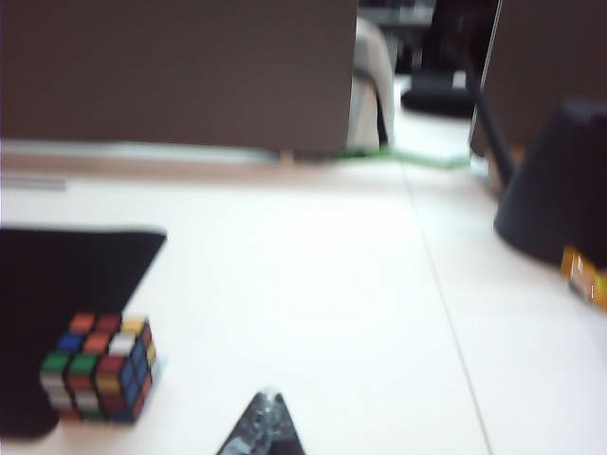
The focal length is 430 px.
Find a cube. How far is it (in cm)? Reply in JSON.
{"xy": [98, 374], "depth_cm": 29.1}
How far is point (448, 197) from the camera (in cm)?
65.6
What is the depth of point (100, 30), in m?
0.65
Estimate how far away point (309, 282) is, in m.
0.47
